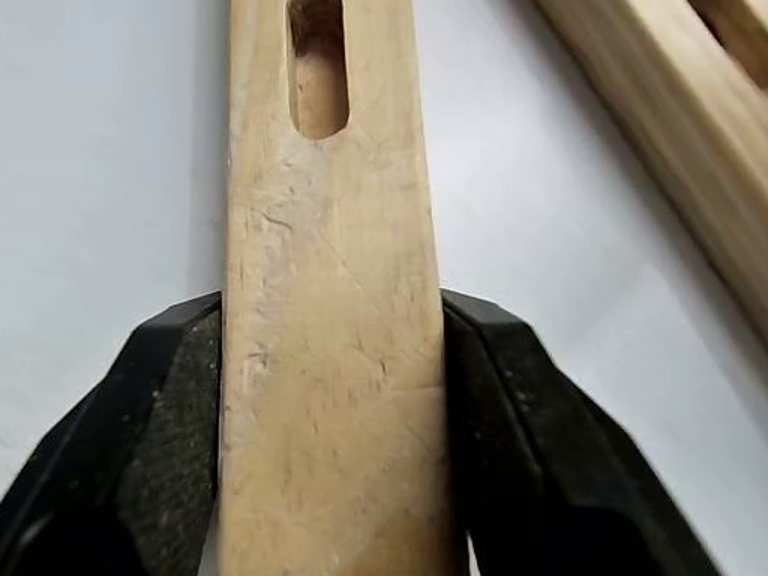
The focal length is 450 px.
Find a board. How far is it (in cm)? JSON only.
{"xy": [333, 494], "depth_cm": 7.3}
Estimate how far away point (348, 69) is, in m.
0.10
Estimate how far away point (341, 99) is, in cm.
10.1
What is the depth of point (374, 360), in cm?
7.9
